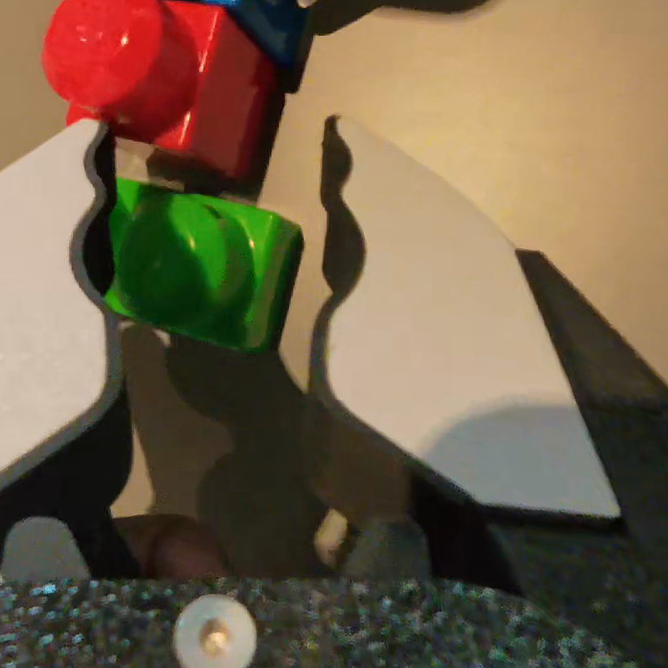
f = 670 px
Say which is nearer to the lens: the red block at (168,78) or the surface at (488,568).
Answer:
surface at (488,568)
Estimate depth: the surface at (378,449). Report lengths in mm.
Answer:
72
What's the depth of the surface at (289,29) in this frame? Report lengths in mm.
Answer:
152
